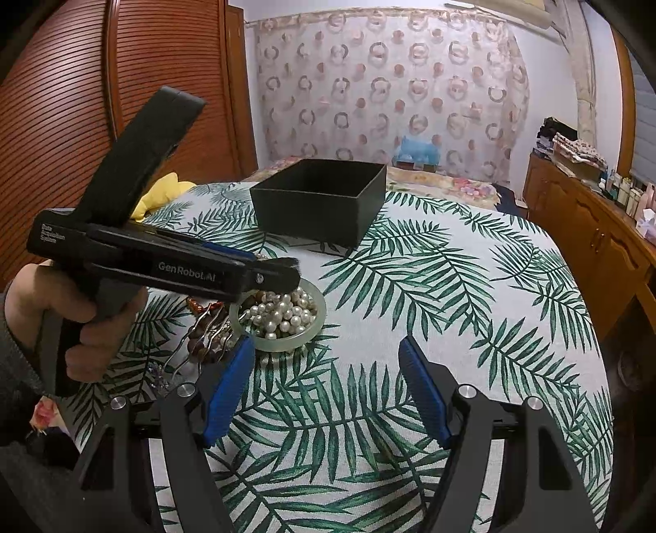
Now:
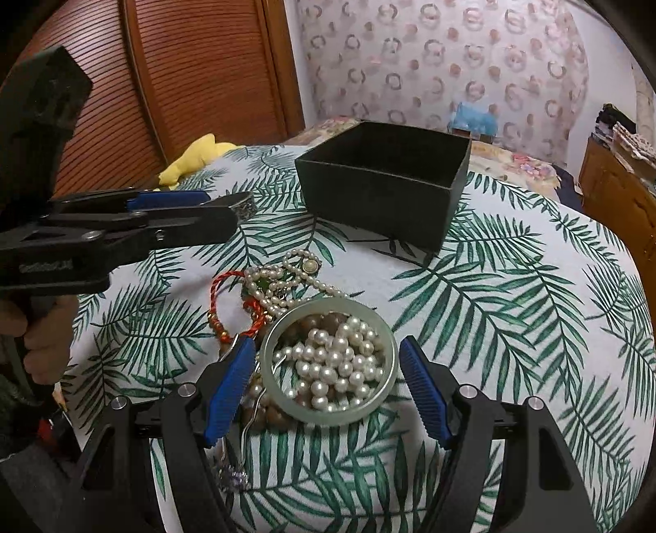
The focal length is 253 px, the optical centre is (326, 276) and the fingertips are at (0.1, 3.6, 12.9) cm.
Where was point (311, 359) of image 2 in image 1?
[263, 311]
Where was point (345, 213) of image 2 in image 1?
[287, 226]
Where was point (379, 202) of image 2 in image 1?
[310, 214]
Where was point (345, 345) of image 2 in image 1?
[288, 301]
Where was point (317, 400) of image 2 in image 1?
[268, 335]
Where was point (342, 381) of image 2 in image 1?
[285, 323]
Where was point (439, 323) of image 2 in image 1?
[356, 289]
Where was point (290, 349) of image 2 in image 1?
[249, 310]
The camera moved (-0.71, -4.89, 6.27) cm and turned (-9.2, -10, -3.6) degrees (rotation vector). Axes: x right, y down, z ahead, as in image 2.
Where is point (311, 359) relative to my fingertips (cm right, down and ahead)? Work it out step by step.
Same point in image 1: (263, 311)
Lens distortion: small
Corrected for the turn = (263, 311) rotated by (9.2, 10, 3.6) degrees = (308, 267)
Disparity in y = 267 − 359 = -92 px
Pixels from centre = 267 − 276 = -9 px
Depth = (focal length × move down − pixels from centre × move ahead) / disparity = (253 × (-4.89) − (-9) × 6.27) / (-92) = (-1237.17 − (-56.43)) / (-92) = -1180.74 / (-92) = 12.8 cm
Right of the camera = (x − centre x) × depth / focal length = (311 − 326) × 12.8 / 253 = -0.8 cm
Down from the camera = (y − centre y) × depth / focal length = (359 − 276) × 12.8 / 253 = 4.2 cm
From the fingertips = (right, down, depth) − fingertips = (-0.8, 4.2, 12.8) − (0.1, 3.6, 12.9) = (-0.9, 0.6, -0.1) cm
If I closed now, would that point be between the fingertips? yes
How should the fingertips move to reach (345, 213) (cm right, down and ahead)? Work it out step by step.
Same point in image 1: (287, 226)
Lens distortion: small
Corrected for the turn = (287, 226) rotated by (9.2, 10, 3.6) degrees = (335, 182)
Disparity in y = 182 − 213 = -31 px
Pixels from centre = 182 − 276 = -94 px
Depth = (focal length × move down − pixels from centre × move ahead) / disparity = (253 × (-4.89) − (-94) × 6.27) / (-31) = (-1237.17 − (-589.38)) / (-31) = -647.79 / (-31) = 20.9 cm
Right of the camera = (x − centre x) × depth / focal length = (345 − 326) × 20.9 / 253 = 1.6 cm
Down from the camera = (y − centre y) × depth / focal length = (213 − 276) × 20.9 / 253 = -5.2 cm
From the fingertips = (right, down, depth) − fingertips = (1.6, -5.2, 20.9) − (0.1, 3.6, 12.9) = (1.5, -8.8, 8.0) cm
If I closed now, would that point be between the fingertips? no
